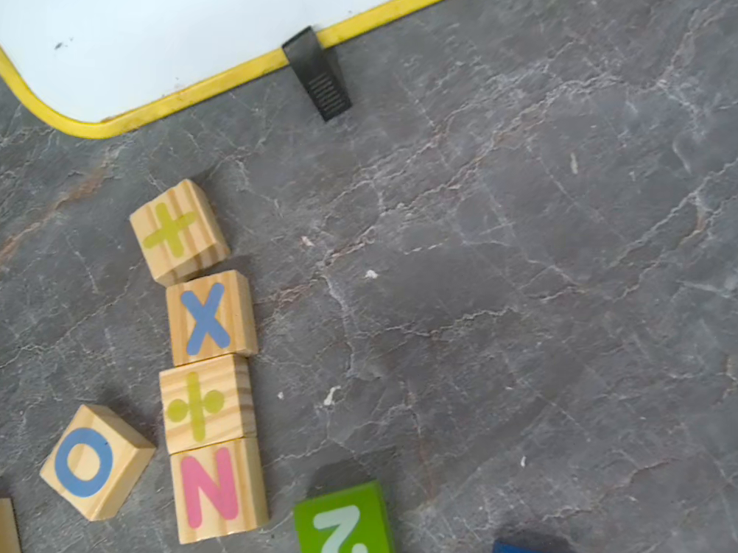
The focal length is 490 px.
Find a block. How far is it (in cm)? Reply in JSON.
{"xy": [94, 465], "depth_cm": 18.7}
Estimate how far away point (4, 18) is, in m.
0.178
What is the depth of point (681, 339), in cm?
17.4
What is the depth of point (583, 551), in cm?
16.7
